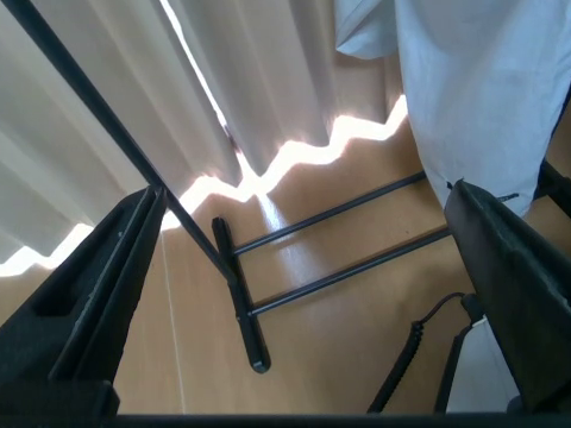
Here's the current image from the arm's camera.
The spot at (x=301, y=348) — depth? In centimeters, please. The depth is 82.1 cm.
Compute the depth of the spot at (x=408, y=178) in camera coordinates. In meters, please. The spot at (x=408, y=178) sits about 0.972 m away.
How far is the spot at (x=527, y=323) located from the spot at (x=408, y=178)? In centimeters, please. Close to 87.9 cm.
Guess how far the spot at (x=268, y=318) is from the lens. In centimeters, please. Looks like 87.2 cm.
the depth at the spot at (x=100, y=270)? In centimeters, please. I'd say 13.9 cm.
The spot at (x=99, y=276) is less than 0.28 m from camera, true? yes
